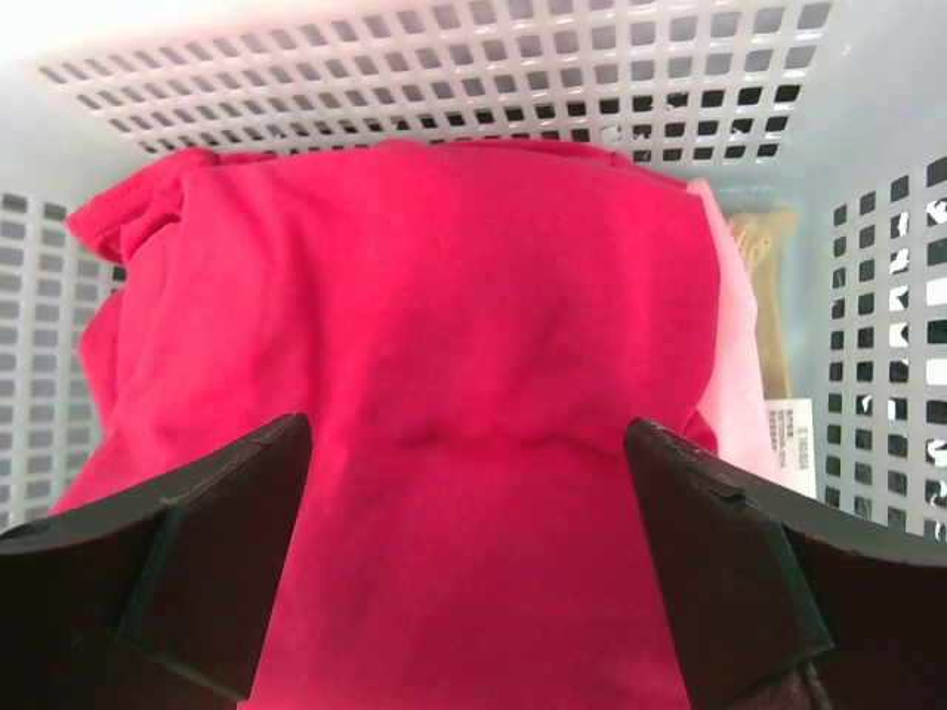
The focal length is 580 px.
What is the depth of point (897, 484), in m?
0.16
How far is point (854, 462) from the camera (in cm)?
17.3
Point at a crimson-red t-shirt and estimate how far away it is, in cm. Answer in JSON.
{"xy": [444, 370], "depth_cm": 17.3}
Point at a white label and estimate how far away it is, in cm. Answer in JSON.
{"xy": [792, 441], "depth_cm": 17.3}
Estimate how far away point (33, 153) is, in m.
0.21
